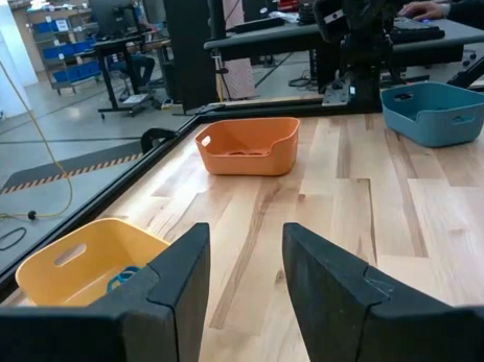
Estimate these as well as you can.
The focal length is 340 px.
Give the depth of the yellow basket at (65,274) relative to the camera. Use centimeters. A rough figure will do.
33 cm

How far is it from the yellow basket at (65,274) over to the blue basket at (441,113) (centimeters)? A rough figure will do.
51 cm

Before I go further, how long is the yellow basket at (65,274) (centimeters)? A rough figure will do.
11 cm

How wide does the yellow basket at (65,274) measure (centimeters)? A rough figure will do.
6 cm

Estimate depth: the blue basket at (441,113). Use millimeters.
459 mm

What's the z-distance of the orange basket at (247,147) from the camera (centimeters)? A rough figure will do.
59 cm

